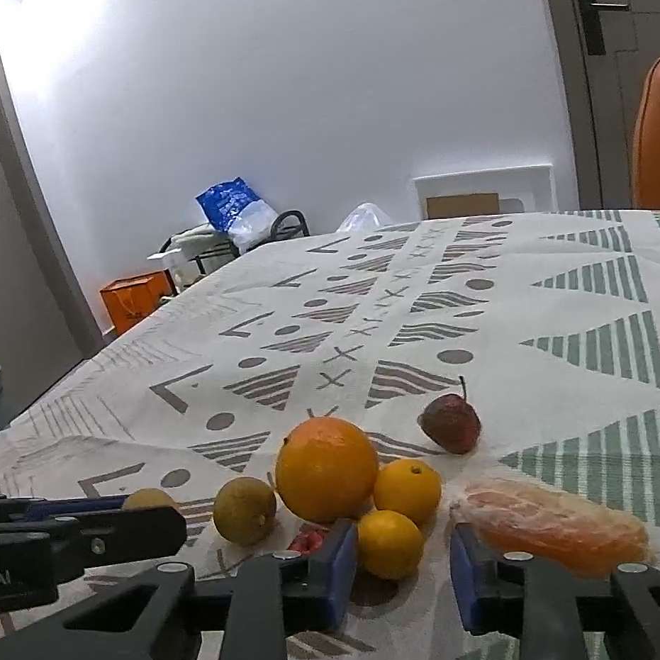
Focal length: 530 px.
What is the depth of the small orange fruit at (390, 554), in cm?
17.7
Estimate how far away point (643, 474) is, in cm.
18.5
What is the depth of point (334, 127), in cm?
164.2
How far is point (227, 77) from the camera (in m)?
1.626
